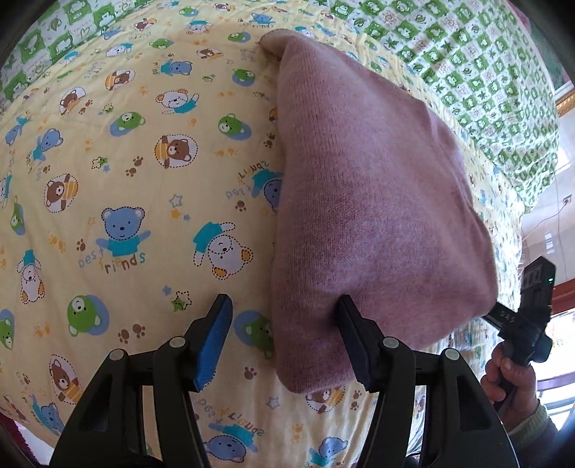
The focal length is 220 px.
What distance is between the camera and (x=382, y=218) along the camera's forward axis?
11.3 cm

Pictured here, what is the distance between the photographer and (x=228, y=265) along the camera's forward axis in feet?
0.452

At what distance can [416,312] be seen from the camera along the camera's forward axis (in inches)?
5.43

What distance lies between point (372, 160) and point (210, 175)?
11.1 cm

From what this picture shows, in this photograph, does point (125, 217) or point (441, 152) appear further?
point (441, 152)

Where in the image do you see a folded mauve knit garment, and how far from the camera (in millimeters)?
(374,202), 113 millimeters

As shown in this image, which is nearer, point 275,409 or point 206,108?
point 275,409

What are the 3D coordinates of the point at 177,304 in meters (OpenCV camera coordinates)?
(-0.063, 0.037, 0.118)

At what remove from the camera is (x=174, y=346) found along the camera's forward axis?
0.230 feet

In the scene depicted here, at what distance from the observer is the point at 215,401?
106mm

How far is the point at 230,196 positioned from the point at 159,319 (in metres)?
0.095

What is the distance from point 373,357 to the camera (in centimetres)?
6.9

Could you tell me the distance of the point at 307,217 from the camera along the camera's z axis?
110 mm

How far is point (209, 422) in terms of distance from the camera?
0.324 ft

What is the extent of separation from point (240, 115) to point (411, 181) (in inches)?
6.06

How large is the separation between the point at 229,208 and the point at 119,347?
11.8cm

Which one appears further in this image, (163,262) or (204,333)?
(163,262)

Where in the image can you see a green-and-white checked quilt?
(478,72)

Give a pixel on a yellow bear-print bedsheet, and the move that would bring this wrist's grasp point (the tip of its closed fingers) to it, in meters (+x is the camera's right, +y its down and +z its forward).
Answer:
[119,173], offset (-0.117, -0.083, -0.010)

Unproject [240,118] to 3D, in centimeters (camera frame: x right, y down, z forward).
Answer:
(-3.9, -11.0, 17.4)
